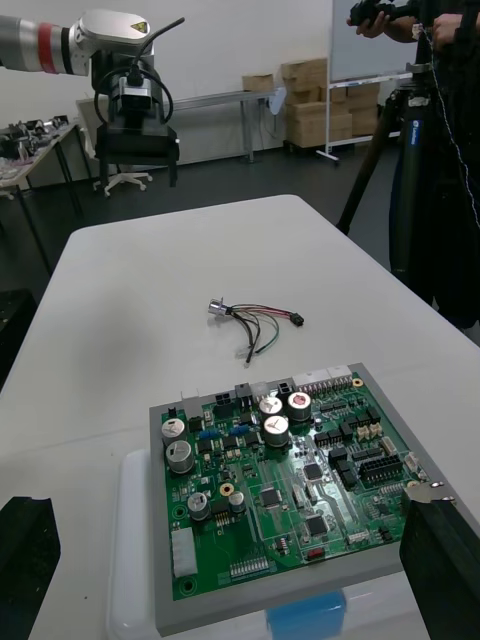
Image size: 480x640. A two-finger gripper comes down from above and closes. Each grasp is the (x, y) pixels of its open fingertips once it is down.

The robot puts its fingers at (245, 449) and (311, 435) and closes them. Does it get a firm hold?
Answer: Yes

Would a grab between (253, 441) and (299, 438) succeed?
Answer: Yes

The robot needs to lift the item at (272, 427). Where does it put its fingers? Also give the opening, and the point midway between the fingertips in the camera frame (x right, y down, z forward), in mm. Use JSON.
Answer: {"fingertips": [[259, 392], [288, 468]], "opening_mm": 75, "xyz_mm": [29, 80, 299]}

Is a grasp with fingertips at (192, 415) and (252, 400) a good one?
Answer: No

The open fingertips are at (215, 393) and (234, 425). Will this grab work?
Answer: Yes

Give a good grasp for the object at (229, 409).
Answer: [[219, 386], [228, 433]]

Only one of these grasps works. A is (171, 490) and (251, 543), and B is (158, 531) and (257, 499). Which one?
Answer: A

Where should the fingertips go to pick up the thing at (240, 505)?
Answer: [[155, 512], [279, 503]]

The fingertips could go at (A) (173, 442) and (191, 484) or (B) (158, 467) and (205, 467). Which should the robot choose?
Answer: B

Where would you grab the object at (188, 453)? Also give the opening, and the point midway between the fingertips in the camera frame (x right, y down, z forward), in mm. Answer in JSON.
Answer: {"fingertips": [[155, 471], [208, 452]], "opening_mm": 39, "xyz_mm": [-37, 101, 281]}

